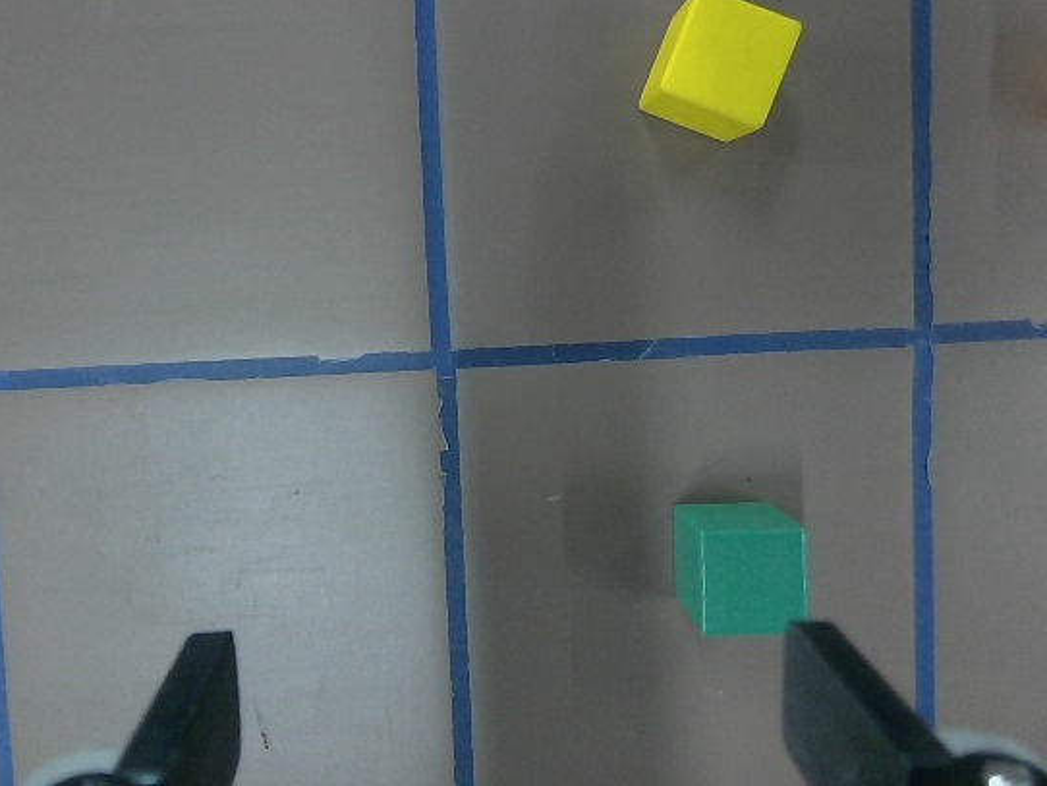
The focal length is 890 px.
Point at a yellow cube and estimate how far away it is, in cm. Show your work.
Pixel: (723, 60)
Edge pixels: (695, 131), (745, 1)
Apparent size = √((745 - 695)² + (131 - 1)²) = 139 px
Physical size ≈ 6.1 cm
Distance from the camera = focal length × physical size / apparent size = 890 × 6.1 / 139 = 39.1 cm
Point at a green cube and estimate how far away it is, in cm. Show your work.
Pixel: (740, 553)
Edge pixels: (677, 568), (806, 568)
Apparent size = 806 - 677 = 129 px
Physical size ≈ 6.0 cm
Distance from the camera = focal length × physical size / apparent size = 890 × 6.0 / 129 = 41.4 cm
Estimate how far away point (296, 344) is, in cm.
45.3
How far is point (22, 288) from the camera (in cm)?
45.2
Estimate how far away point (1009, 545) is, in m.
0.458
